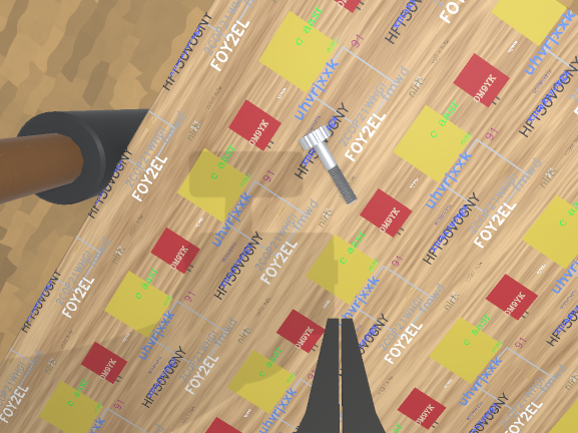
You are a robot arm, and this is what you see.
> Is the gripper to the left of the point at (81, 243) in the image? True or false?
False.
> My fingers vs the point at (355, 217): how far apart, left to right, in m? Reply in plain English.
With respect to the gripper tips, the lateral displacement of the point at (355, 217) is 0.016 m right.
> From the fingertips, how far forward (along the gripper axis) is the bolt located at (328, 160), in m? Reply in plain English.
The along-axis distance from the fingertips to the bolt located at (328, 160) works out to 0.266 m.
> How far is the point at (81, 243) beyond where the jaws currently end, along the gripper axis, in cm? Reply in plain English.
Looking down the gripper's axis, the fingertips are behind the point at (81, 243) by 29.1 cm.
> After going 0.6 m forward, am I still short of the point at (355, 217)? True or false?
False.
